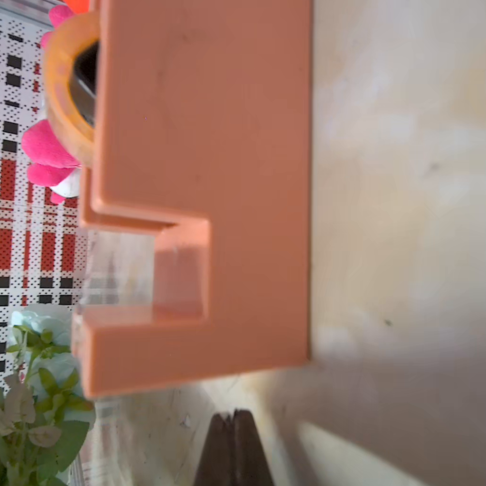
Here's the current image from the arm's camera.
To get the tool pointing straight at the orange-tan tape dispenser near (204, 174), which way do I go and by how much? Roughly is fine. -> Left: 0 in, up: 3 in.
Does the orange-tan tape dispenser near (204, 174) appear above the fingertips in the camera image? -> Yes.
